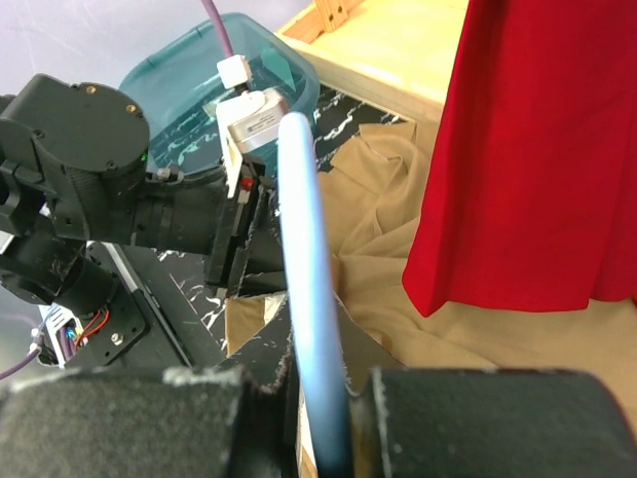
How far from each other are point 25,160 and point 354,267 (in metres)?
0.27

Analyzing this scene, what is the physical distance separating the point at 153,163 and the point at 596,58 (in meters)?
0.63

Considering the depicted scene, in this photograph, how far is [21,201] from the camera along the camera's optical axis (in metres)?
0.25

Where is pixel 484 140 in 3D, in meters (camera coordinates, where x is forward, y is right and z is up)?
(0.190, 0.079, 0.047)

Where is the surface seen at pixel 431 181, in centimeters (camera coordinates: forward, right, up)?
(21.5, 6.0, 3.1)

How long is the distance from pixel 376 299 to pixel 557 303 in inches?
6.35

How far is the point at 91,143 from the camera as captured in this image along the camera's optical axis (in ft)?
0.70

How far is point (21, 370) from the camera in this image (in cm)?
50.2

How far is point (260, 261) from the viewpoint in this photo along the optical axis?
30.8cm

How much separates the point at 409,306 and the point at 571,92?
22.9cm

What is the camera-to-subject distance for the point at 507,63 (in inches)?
6.49

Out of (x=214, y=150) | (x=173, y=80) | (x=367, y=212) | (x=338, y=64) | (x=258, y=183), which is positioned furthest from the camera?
(x=173, y=80)

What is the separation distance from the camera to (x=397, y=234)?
396mm

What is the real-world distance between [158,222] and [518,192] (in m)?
0.23

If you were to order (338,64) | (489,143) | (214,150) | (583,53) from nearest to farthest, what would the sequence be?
(583,53), (489,143), (338,64), (214,150)

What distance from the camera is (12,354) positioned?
20.72 inches

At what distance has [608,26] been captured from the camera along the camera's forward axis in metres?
0.15

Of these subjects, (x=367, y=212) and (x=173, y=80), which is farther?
(x=173, y=80)

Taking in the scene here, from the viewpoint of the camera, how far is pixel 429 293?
245 mm

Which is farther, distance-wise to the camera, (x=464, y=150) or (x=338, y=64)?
(x=338, y=64)

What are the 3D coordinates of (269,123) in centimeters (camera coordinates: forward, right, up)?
(26.3, -3.2, 7.5)

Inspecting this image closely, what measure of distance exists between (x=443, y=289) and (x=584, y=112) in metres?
0.12

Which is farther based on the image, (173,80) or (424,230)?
(173,80)
